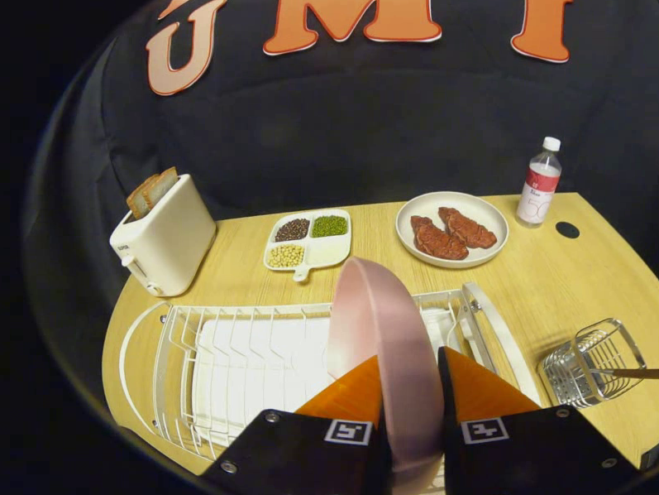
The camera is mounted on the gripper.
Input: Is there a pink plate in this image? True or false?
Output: true
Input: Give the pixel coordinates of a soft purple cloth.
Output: not in frame
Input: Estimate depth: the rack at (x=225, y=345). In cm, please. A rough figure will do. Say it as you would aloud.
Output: thirty-four centimetres
